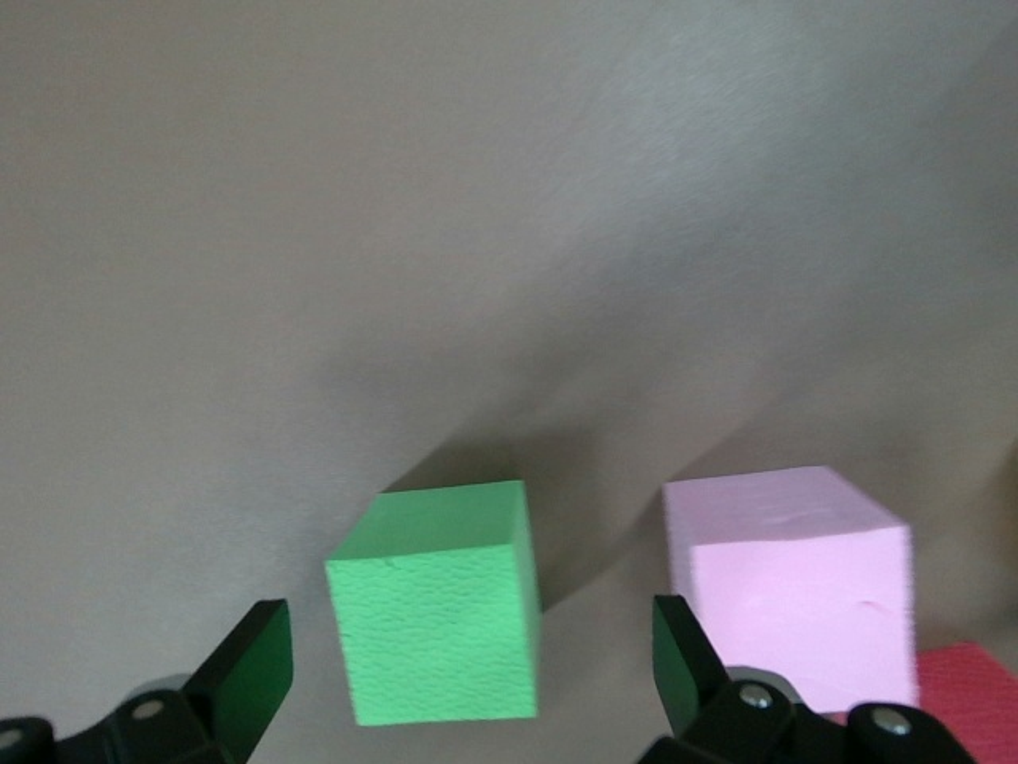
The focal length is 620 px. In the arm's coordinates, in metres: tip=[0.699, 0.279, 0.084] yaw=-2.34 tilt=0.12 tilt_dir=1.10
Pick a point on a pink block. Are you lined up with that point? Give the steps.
Pink block: pixel (789, 564)
Spot straight below the gripper: (487, 563)
Error right in the picture ≈ 0.093 m
Error up in the picture ≈ 0.001 m
Picture right, in the arm's axes = (cos(yaw), sin(yaw)) = (cos(-2.34), sin(-2.34)) = (-0.696, -0.718)
Picture up, in the arm's axes = (-sin(yaw), cos(yaw)) = (0.718, -0.696)
Move = error right * picture right + error up * picture up = 0.093 * (-0.696, -0.718) + 0.001 * (0.718, -0.696) = (-0.064, -0.067) m
New position = tip + move = (0.699, 0.279) + (-0.064, -0.067) = (0.635, 0.212) m
Distance to move = sqrt((-0.064)^2 + (-0.067)^2) = 0.093 m
Lined up (within 0.02 m)? 0.093 >= 0.02, so no
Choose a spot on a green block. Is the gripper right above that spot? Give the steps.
Green block: pixel (433, 581)
Spot straight below the gripper: (487, 563)
Error right in the picture ≈ -0.017 m
Error up in the picture ≈ -0.007 m
Picture right, in the arm's axes = (cos(yaw), sin(yaw)) = (cos(-2.34), sin(-2.34)) = (-0.696, -0.718)
Picture up, in the arm's axes = (-sin(yaw), cos(yaw)) = (0.718, -0.696)
Move = error right * picture right + error up * picture up = -0.017 * (-0.696, -0.718) + (-0.007) * (0.718, -0.696) = (0.007, 0.017) m
New position = tip + move = (0.699, 0.279) + (0.007, 0.017) = (0.706, 0.296) m
Distance to move = sqrt(0.007^2 + 0.017^2) = 0.018 m
Lined up (within 0.02 m)? 0.018 < 0.02, so yes
